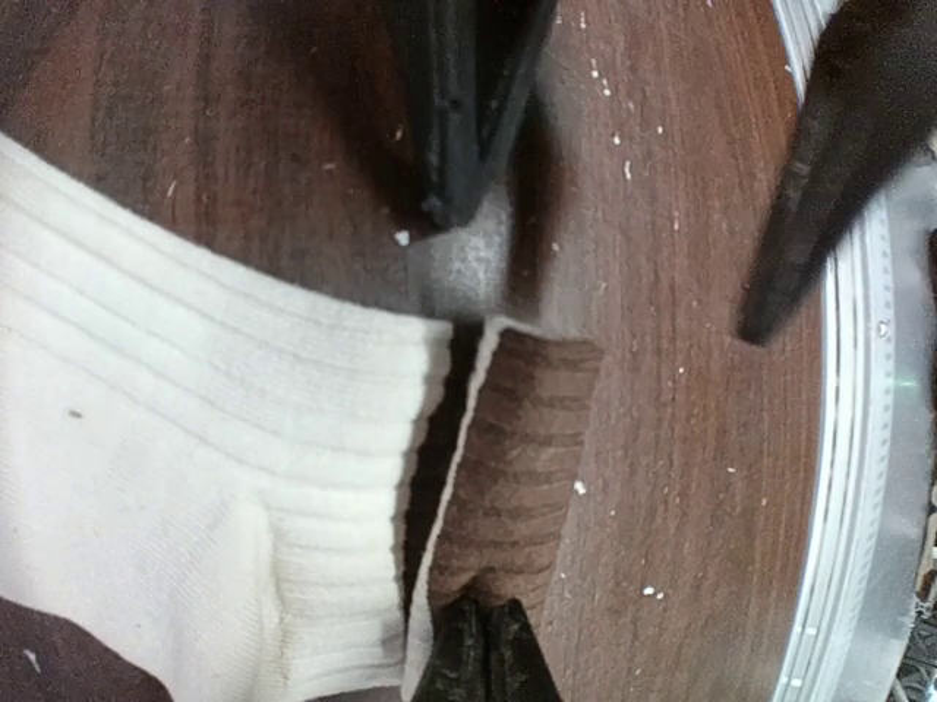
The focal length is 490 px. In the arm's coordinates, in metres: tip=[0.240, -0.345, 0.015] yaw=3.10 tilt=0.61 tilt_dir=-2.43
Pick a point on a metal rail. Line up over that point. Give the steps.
Metal rail: at (864, 512)
Going straight down, the gripper lands at: (461, 596)
Offset right in the picture ≈ 0.273 m
Offset up in the picture ≈ -0.041 m (measured in the arm's xy plane; from this camera angle, the point appears above the landing spot)
Picture right, in the arm's axes = (cos(yaw), sin(yaw)) = (cos(3.10), sin(3.10)) = (-0.999, 0.042)
Picture up, in the arm's axes = (-sin(yaw), cos(yaw)) = (-0.042, -0.999)
Move = offset right × picture right + offset up × picture up = 0.273 × (-0.999, 0.042) + (-0.041) × (-0.042, -0.999) = (-0.271, 0.052) m
Target = tip + move = (0.240, -0.345) + (-0.271, 0.052) = (-0.031, -0.293) m
Length of the move = √((-0.271)² + 0.052²) = 0.276 m
Lined up already (within 0.02 m)? 0.276 ≥ 0.02, so no
